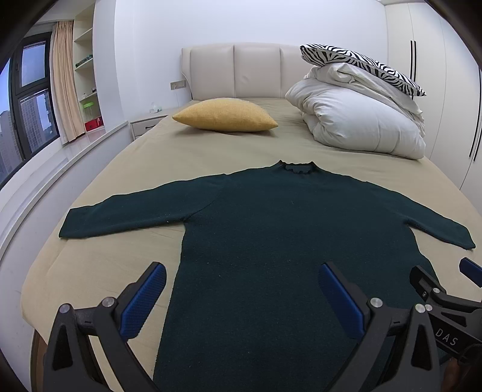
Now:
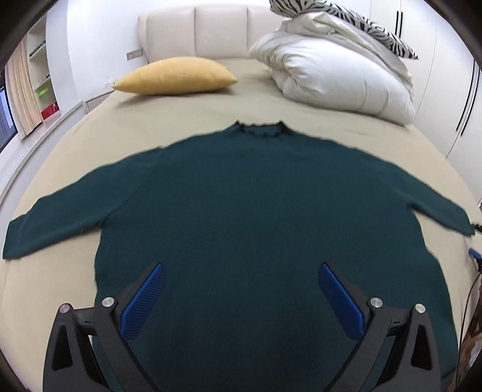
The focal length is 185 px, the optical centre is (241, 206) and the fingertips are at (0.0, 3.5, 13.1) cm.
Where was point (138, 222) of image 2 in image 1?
[217, 221]
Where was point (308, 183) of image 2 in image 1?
[330, 206]
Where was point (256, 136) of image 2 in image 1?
[294, 173]
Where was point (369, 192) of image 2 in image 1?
[374, 213]
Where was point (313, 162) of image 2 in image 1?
[334, 192]
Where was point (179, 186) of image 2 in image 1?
[244, 202]
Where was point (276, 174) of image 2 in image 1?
[309, 199]
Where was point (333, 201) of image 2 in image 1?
[347, 217]
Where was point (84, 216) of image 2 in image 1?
[167, 213]
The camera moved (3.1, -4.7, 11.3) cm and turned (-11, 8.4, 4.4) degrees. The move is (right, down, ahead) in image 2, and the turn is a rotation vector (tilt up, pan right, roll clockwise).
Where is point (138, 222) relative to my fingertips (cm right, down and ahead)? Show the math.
In image 1: (217, 221)
Lens distortion: too large to triangulate
Depth by eye ~ 18.6 cm
Right of the camera ~ -11.7 cm
Down from the camera ~ 1.8 cm
Offset = (right, down, depth) - fingertips = (-11.7, 1.8, 18.6) - (0.0, 3.5, 13.1) = (-11.7, -1.7, 5.5) cm
Would the fingertips close on that exact spot? no
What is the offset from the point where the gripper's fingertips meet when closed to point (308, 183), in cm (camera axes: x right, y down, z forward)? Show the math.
In image 1: (330, 206)
Lens distortion: small
Without the rotation = (330, 206) rotated by (11, -8.4, -4.4) degrees = (298, 165)
Shift in y = 165 - 183 = -18 px
Pixels from centre = 165 - 206 = -41 px
Depth = (focal length * move down - pixels from centre * move ahead) / shift = (185 * (-4.7) - (-41) * 11.3) / (-18) = (-869.5 - (-463.3)) / (-18) = -406.2 / (-18) = 22.6 cm
Right of the camera ~ 8.6 cm
Down from the camera ~ -2.8 cm
Offset = (right, down, depth) - fingertips = (8.6, -2.8, 22.6) - (0.0, 3.5, 13.1) = (8.6, -6.3, 9.5) cm
Would the fingertips close on that exact spot? no
